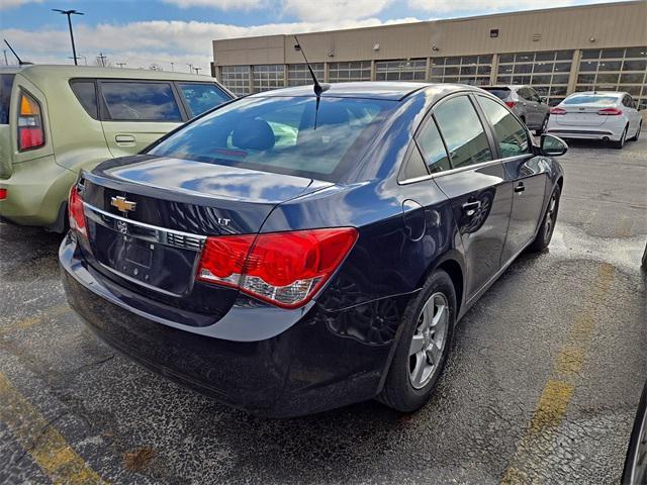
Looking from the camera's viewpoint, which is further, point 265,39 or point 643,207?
point 265,39

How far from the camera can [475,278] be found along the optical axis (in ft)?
8.68

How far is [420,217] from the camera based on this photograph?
194cm

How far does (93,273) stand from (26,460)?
0.81m

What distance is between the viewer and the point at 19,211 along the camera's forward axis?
12.5ft

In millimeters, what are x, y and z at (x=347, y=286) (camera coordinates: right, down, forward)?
(87, 160, 1616)

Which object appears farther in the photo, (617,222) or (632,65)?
(632,65)

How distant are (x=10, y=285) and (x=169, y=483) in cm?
266

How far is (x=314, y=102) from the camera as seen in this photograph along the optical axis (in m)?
2.53

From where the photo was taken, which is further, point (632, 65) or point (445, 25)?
point (445, 25)

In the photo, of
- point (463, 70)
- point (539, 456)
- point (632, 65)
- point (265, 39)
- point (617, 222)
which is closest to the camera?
point (539, 456)

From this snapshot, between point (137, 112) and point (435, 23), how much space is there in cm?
2835

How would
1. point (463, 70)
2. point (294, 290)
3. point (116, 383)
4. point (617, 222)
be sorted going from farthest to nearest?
1. point (463, 70)
2. point (617, 222)
3. point (116, 383)
4. point (294, 290)

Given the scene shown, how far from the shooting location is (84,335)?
9.21 feet

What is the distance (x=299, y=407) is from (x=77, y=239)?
4.56 feet

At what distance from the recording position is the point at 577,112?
11883mm

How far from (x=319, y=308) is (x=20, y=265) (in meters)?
3.57

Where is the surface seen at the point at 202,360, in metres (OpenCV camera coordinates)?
(-0.44, 0.43, 1.62)

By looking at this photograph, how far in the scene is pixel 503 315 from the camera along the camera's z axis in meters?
3.15

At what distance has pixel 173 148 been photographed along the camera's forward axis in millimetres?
2445

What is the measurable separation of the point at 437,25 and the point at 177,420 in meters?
30.9

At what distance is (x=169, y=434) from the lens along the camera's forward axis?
2006 millimetres

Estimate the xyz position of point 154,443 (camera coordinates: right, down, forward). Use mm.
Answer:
(-747, 885, 1954)
